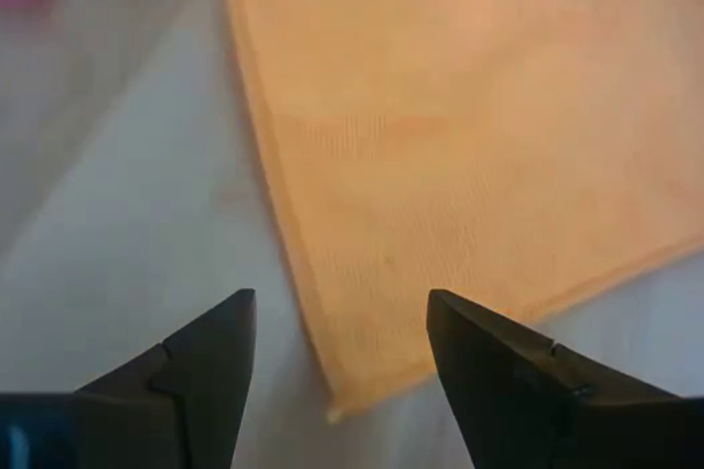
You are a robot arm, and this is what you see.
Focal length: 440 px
### How far must the jaws travel forward to reach the level of the orange towel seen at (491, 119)? (in cm) Roughly is fine.
The orange towel is 10 centimeters ahead.

### left or right for the orange towel
Should be right.

### Up or down from the gripper's aim in the wrist cam: how far to the orange towel? (in cm) Roughly is fine.
3 centimeters up in the wrist view.

